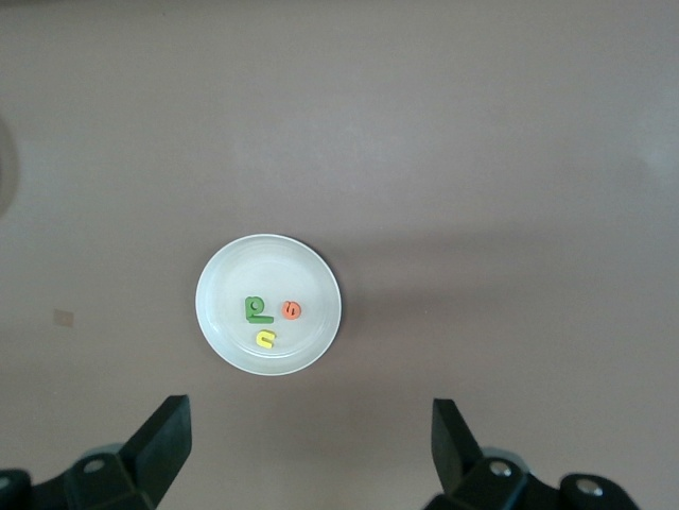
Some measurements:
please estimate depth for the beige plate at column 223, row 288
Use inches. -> The depth is 22.6 in.
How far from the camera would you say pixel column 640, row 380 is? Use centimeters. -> 57.2 cm, roughly.
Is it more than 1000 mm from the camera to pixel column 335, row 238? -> Nope.
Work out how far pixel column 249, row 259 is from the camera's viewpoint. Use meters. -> Roughly 0.569 m from the viewpoint.
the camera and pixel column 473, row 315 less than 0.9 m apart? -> Yep.
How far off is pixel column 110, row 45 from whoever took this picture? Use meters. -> That's 0.539 m.
